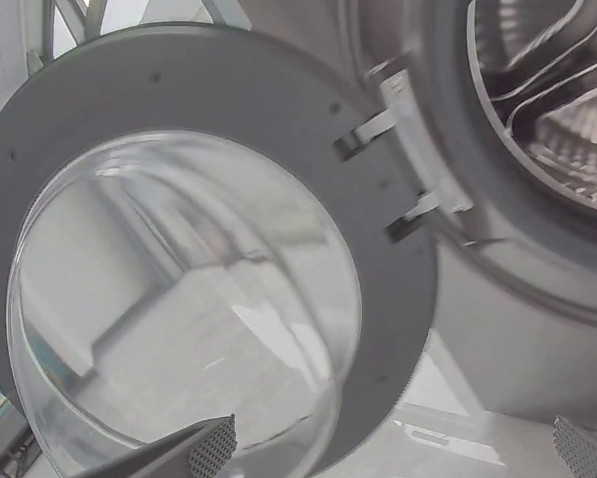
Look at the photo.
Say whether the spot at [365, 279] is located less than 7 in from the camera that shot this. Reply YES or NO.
NO
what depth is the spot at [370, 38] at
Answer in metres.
0.239 m
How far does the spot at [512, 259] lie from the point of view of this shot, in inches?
10.5 in
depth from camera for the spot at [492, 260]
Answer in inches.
11.1 in
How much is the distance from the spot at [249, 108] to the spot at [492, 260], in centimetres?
24.4 cm
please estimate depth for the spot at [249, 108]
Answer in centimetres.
23.6 cm
